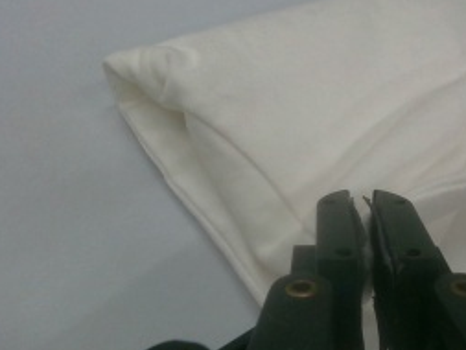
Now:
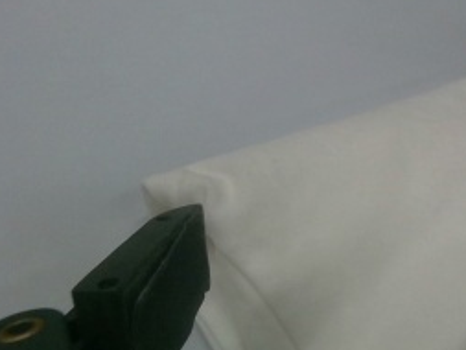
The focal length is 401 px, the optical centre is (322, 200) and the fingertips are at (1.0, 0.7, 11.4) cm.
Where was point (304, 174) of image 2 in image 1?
[270, 42]
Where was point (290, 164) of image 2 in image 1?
[254, 33]
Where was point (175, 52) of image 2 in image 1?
out of view
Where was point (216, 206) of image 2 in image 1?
[179, 69]
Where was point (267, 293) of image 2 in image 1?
[241, 144]
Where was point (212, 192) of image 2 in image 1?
[175, 58]
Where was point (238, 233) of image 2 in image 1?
[204, 92]
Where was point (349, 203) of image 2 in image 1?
[318, 68]
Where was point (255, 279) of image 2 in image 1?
[226, 132]
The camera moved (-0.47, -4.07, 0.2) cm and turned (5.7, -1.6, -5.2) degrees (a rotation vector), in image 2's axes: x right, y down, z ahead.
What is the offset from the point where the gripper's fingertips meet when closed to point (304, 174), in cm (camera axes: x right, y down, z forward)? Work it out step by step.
In image 1: (270, 42)
Lens distortion: small
Corrected for the turn = (270, 42) rotated by (-5.7, 1.6, 5.2) degrees = (295, 83)
Parallax in y = 83 - 174 = -91 px
Pixels from centre = 83 - 200 = -117 px
Depth = (focal length * move down - pixels from centre * move ahead) / parallax = (401 * (-4.07) - (-117) * 0.2) / (-91) = (-1632.07 - (-23.4)) / (-91) = -1608.67 / (-91) = 17.7 cm
Right of the camera = (x - centre x) * depth / focal length = (304 - 322) * 17.7 / 401 = -0.8 cm
Down from the camera = (y - centre y) * depth / focal length = (174 - 200) * 17.7 / 401 = -1.1 cm
From the fingertips = (right, down, depth) - fingertips = (-0.8, -1.1, 17.7) - (1.0, 0.7, 11.4) = (-1.8, -1.8, 6.3) cm
Between the fingers? no
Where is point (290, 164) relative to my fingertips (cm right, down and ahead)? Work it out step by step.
In image 1: (254, 33)
Lens distortion: small
Corrected for the turn = (254, 33) rotated by (-5.7, 1.6, 5.2) degrees = (281, 74)
Parallax in y = 74 - 164 = -90 px
Pixels from centre = 74 - 200 = -126 px
Depth = (focal length * move down - pixels from centre * move ahead) / parallax = (401 * (-4.07) - (-126) * 0.2) / (-90) = (-1632.07 - (-25.2)) / (-90) = -1606.87 / (-90) = 17.9 cm
Right of the camera = (x - centre x) * depth / focal length = (290 - 322) * 17.9 / 401 = -1.4 cm
Down from the camera = (y - centre y) * depth / focal length = (164 - 200) * 17.9 / 401 = -1.6 cm
From the fingertips = (right, down, depth) - fingertips = (-1.4, -1.6, 17.9) - (1.0, 0.7, 11.4) = (-2.4, -2.3, 6.5) cm
Between the fingers? no
